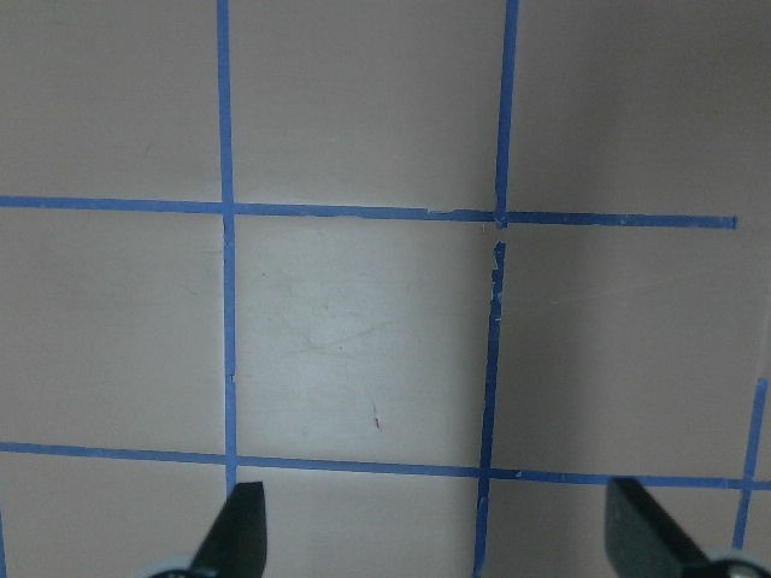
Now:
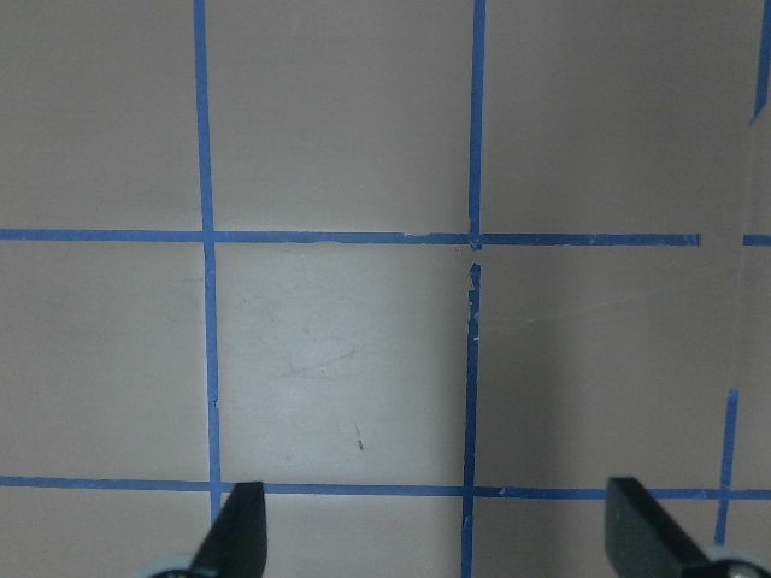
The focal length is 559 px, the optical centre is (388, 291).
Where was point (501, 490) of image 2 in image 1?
[518, 473]
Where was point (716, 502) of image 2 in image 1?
[738, 492]
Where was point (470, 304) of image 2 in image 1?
[493, 283]
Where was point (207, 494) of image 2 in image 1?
[223, 467]
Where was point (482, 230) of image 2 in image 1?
[508, 208]
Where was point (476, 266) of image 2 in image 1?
[501, 245]
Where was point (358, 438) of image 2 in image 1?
[375, 416]
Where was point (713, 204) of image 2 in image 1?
[752, 185]
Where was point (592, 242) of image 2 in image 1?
[622, 223]
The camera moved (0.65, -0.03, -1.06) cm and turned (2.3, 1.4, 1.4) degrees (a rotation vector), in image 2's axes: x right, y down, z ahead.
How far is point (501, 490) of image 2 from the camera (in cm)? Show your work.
In image 1: (518, 473)
Lens distortion: small
With the camera's turn undone = (518, 473) rotated by (-2.3, -1.4, -1.4) degrees = (510, 494)
Shift in x = 510 − 501 = 9 px, too small to triangulate
Depth ≈ 52.7 cm
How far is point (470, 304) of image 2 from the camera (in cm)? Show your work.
In image 1: (493, 283)
Lens distortion: small
With the camera's turn undone = (493, 283) rotated by (-2.3, -1.4, -1.4) degrees = (479, 303)
Shift in x = 479 − 470 = 9 px, too small to triangulate
Depth ≈ 50.5 cm
